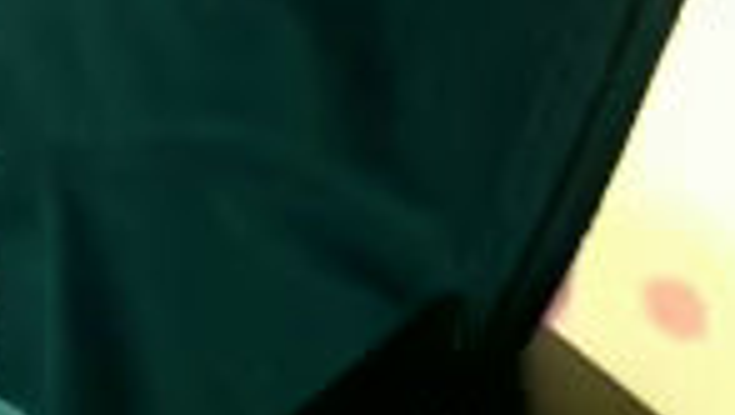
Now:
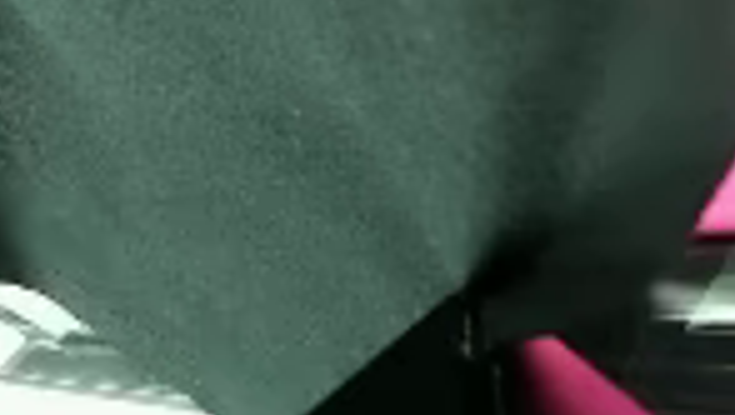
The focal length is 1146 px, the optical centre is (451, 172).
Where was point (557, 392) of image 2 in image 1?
on the gripper
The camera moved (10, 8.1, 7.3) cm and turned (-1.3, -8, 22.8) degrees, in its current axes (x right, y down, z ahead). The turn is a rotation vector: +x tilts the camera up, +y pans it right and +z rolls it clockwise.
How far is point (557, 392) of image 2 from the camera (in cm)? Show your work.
In image 1: it moves with the camera, so can't triangulate
Depth ~ 12.9 cm
